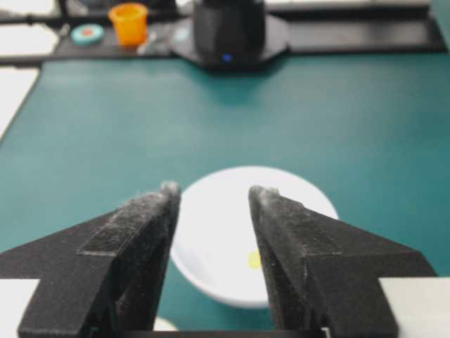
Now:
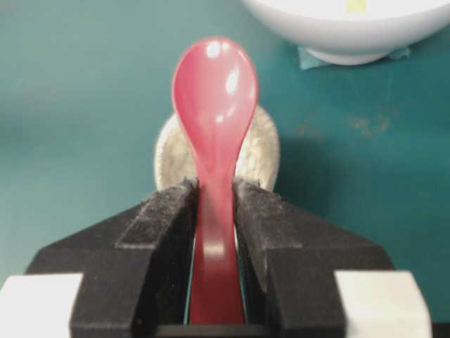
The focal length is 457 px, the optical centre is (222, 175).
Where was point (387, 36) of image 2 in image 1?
[254, 305]
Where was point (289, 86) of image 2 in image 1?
[202, 308]
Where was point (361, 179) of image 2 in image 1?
out of view
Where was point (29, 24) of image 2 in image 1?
[33, 221]
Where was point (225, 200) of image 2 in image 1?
out of view
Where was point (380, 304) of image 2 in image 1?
on the gripper
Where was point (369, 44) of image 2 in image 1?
[245, 305]
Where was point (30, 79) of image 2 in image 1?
hidden
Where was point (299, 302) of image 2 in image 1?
on the gripper
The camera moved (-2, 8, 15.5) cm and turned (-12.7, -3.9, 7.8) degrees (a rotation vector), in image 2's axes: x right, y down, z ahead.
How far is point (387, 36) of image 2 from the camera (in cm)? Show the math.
Match in image 1: (254, 305)
Lens distortion: small
Corrected for the turn = (254, 305) rotated by (12.7, 3.9, -7.8) degrees = (294, 194)
Parallax in y = 194 - 36 = 158 px
Pixels from centre = 194 - 175 = 19 px
Depth = (focal length * move down - pixels from centre * move ahead) / parallax = (457 * 8 - 19 * 15.5) / 158 = (3656 - 294.5) / 158 = 3361.5 / 158 = 21.3 cm
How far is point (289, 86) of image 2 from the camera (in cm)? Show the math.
Match in image 1: (202, 308)
Lens distortion: small
Corrected for the turn = (202, 308) rotated by (12.7, 3.9, -7.8) degrees = (244, 203)
Parallax in y = 203 - 86 = 117 px
Pixels from centre = 203 - 175 = 28 px
Depth = (focal length * move down - pixels from centre * move ahead) / parallax = (457 * 8 - 28 * 15.5) / 117 = (3656 - 434) / 117 = 3222 / 117 = 27.5 cm
